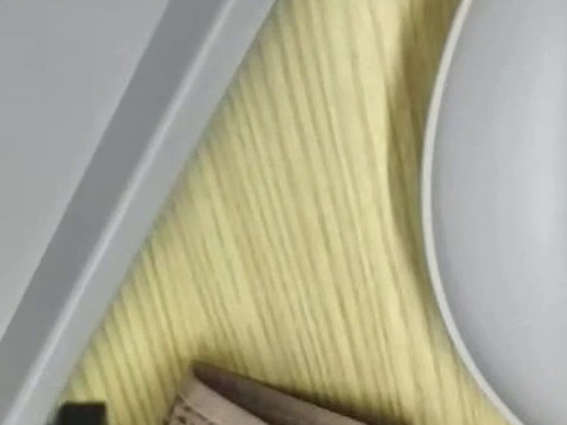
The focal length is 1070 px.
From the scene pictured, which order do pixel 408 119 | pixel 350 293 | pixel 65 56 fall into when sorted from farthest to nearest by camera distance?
pixel 350 293 > pixel 408 119 > pixel 65 56

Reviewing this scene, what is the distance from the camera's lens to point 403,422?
13.13 inches

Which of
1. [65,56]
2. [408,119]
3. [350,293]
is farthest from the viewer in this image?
[350,293]

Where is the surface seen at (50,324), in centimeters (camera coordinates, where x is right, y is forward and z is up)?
(-6.3, 28.5, -3.0)

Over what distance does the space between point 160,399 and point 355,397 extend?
6.0 cm

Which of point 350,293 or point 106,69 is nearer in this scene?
point 106,69

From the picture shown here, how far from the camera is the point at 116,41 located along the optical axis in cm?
26.4

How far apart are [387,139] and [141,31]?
0.233ft

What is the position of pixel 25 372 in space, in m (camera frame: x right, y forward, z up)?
(-0.072, 0.291, -0.045)

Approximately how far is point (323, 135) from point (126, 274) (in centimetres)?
6.3

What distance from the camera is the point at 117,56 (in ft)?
0.871

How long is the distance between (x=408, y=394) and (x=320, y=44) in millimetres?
115

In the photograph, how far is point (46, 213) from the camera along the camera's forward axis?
283 mm

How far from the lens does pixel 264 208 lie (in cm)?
29.3

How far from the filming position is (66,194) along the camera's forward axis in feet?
0.922

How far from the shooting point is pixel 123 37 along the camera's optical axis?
0.865ft

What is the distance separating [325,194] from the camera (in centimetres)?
29.3

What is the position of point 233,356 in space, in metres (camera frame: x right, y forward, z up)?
(-0.015, 0.315, -0.043)

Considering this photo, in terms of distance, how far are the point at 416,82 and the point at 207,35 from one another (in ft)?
0.196

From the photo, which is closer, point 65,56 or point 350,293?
point 65,56

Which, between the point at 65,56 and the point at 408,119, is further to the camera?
the point at 408,119

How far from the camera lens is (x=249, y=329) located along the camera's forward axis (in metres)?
0.311

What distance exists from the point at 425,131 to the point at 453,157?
14 mm
